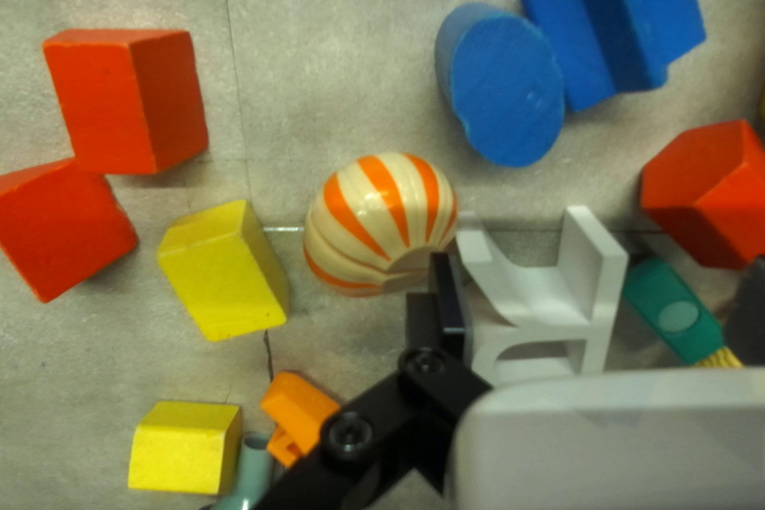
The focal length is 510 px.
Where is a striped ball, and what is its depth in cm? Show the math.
Location: (382, 215)
Opposite edges: (333, 288), (424, 160)
Span in pixels = sqrt((424 - 333)^2 + (288 - 160)^2) = 157 px
True span ≈ 5.1 cm
Depth = focal length * true span / span in pixels = 510 * 5.1 / 157 = 16.6 cm
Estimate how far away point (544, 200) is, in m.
0.203
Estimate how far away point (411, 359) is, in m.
0.108
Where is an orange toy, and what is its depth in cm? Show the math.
Location: (120, 70)
Opposite edges: (61, 110), (198, 86)
Span in pixels = sqrt((198 - 61)^2 + (110 - 86)^2) = 139 px
True span ≈ 4.2 cm
Depth = focal length * true span / span in pixels = 510 * 4.2 / 139 = 15.4 cm
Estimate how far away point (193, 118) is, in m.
0.177
